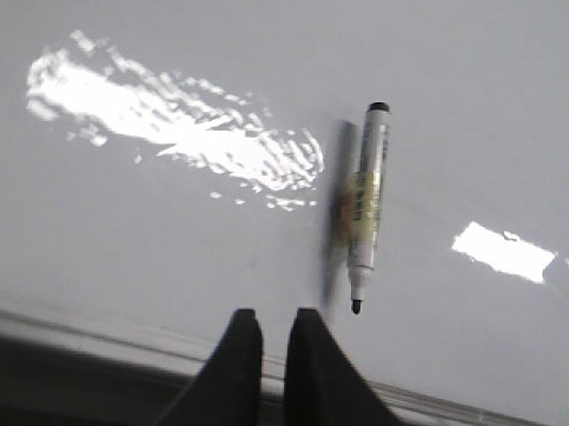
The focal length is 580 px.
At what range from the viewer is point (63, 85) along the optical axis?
0.920 ft

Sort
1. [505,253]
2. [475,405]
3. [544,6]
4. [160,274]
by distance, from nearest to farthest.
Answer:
[160,274] < [475,405] < [505,253] < [544,6]

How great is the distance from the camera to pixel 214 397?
80 mm

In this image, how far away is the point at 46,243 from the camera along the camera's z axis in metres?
0.26

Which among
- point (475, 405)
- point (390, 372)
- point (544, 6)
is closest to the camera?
point (390, 372)

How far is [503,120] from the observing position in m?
0.48

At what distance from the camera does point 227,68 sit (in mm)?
336

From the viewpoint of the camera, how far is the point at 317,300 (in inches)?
13.48

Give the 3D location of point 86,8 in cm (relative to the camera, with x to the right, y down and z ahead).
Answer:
(-10.1, -10.4, 29.3)

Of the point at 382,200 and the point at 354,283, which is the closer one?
the point at 354,283

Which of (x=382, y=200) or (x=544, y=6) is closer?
(x=382, y=200)

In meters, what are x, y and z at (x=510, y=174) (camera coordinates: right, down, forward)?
(0.182, -0.031, 0.472)

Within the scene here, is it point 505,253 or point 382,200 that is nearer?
point 382,200

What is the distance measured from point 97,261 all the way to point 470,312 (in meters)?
0.27

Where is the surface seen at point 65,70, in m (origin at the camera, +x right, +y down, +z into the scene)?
(-0.107, -0.070, 0.282)

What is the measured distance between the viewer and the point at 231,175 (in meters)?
0.33

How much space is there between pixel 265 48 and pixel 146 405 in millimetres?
213

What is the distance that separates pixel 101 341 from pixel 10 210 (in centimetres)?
7.1

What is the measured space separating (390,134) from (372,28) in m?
0.08

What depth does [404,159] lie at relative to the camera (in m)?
0.41

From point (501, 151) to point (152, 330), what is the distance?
32.1 centimetres

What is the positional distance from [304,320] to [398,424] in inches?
1.27

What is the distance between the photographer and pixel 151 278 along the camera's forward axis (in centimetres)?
28.9
